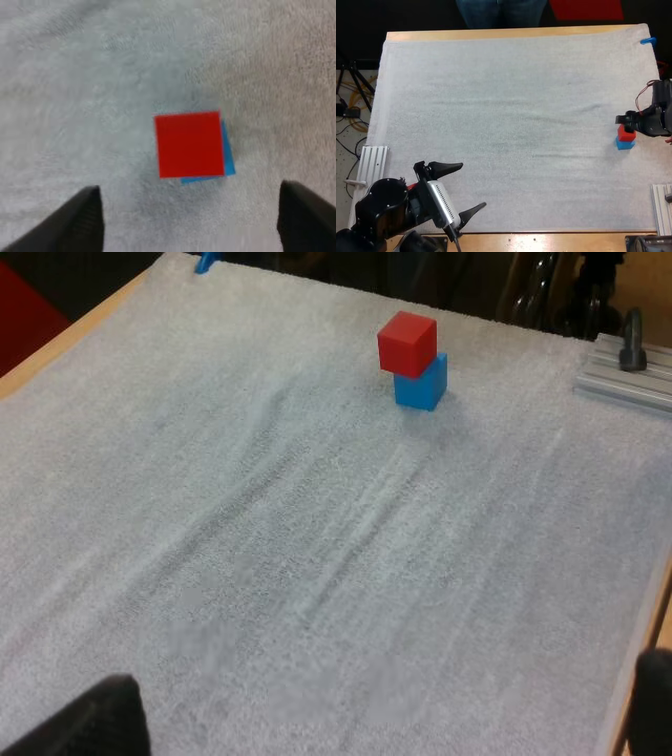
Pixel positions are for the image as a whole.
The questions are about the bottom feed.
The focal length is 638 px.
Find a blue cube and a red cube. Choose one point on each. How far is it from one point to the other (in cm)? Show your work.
Blue cube: pixel (422, 381), depth ≈ 56.8 cm
Red cube: pixel (409, 343), depth ≈ 53.5 cm
Gap across the image ≈ 2.8 cm
Depth gap = 56.8 - 53.5 = 3.3 cm
Distance = √(gap across the image² + depth gap²) = √(2.8² + 3.3²) = 4.3 cm
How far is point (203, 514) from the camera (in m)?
0.527
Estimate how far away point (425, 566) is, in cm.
46.4
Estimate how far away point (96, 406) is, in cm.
65.0
